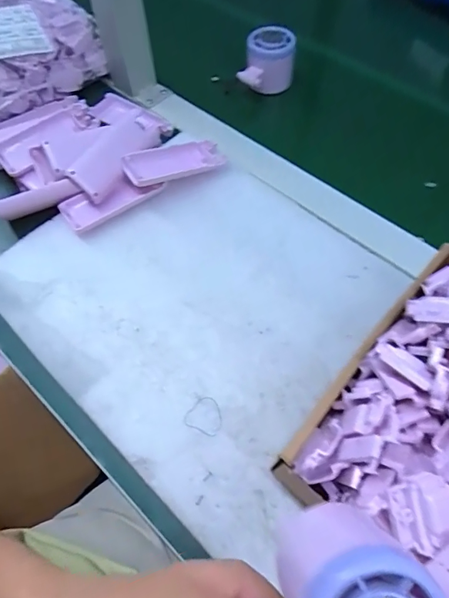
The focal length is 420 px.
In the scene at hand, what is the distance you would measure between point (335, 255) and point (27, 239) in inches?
11.58

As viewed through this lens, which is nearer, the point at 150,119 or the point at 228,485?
the point at 228,485

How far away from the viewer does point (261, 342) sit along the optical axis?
35.6cm

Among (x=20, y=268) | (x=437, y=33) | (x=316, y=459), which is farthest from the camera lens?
(x=437, y=33)

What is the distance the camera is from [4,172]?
17.44 inches

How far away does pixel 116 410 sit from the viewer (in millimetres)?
329

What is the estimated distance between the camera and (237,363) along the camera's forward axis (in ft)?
1.136

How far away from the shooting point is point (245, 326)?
0.362 metres

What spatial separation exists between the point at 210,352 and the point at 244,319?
0.042 m

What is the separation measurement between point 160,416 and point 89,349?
85mm

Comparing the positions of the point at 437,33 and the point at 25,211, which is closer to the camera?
the point at 25,211

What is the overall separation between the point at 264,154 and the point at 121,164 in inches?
5.89

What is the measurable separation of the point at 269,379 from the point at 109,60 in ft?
1.449

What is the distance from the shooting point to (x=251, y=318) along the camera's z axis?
1.199 ft

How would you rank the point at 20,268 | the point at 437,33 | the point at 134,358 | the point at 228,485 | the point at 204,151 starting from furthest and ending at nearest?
the point at 437,33, the point at 204,151, the point at 20,268, the point at 134,358, the point at 228,485

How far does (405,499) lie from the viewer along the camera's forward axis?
220 millimetres

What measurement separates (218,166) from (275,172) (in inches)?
2.32

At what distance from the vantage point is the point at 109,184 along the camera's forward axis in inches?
16.67

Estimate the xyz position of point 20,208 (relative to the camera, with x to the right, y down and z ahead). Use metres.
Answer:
(-0.198, -0.088, 0.412)

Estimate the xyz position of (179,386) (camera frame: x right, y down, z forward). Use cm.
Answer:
(-3.6, 6.9, 33.5)

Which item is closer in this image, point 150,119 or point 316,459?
point 316,459

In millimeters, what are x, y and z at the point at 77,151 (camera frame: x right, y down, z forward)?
(-144, -144, 414)

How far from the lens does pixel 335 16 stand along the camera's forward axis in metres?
0.728
